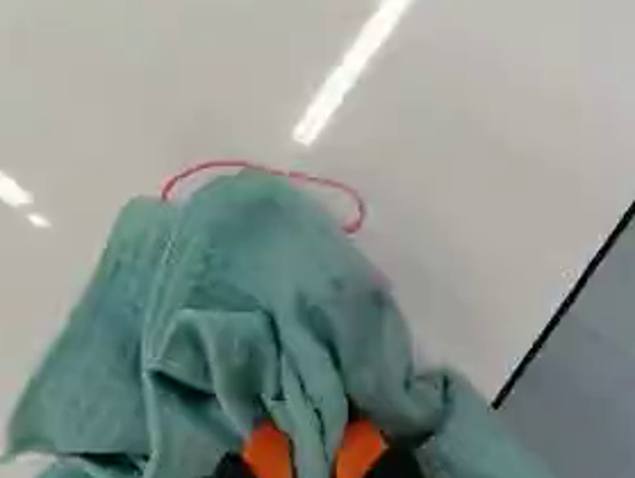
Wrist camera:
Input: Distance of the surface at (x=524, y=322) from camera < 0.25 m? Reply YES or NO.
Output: YES
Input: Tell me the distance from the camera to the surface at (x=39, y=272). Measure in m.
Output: 0.251 m
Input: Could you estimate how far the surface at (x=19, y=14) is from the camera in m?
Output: 0.289 m
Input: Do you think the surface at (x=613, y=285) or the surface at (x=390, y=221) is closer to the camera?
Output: The surface at (x=390, y=221)
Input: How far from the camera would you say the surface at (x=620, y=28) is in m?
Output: 0.222 m
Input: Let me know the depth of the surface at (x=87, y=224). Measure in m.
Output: 0.252 m
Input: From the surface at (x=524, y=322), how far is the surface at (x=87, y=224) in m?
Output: 0.192 m
